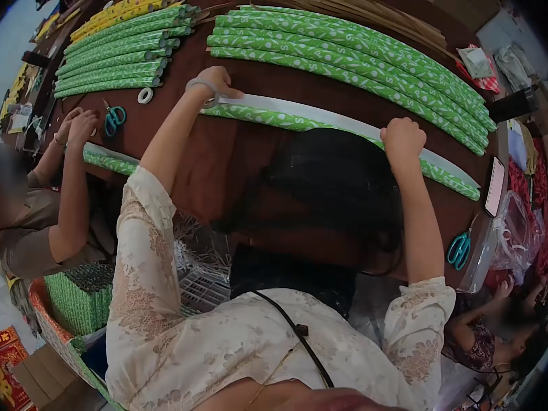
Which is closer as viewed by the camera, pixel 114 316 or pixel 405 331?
pixel 114 316

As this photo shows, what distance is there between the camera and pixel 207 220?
0.432 metres

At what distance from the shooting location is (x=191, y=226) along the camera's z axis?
3.994 ft

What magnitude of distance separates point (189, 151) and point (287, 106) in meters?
0.226

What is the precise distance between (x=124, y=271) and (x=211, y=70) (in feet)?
1.174

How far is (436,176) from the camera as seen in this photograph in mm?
343

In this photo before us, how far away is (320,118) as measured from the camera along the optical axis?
0.365 metres

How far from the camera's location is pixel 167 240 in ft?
0.850

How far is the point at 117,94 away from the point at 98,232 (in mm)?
514

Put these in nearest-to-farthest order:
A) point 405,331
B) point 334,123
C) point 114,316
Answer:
point 114,316 < point 405,331 < point 334,123

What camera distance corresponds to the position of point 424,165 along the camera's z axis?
0.341m

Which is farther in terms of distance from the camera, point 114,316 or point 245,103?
point 245,103

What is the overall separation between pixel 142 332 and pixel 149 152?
241 mm

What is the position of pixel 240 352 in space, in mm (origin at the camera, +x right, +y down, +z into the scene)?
(-32, 148, 171)

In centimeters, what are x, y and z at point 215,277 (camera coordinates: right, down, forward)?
(-37.1, 45.8, 124.3)

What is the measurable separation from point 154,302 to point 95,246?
0.612m

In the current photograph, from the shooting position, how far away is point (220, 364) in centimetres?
15.3

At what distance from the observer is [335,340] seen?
0.225 metres

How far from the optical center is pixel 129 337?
0.434 feet

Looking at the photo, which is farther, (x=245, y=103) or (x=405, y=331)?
(x=245, y=103)

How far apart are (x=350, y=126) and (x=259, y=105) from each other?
0.590ft

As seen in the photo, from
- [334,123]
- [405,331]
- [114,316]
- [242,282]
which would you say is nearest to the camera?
[114,316]

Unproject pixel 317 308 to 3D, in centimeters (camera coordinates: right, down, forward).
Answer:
(8.1, 18.5, 34.2)
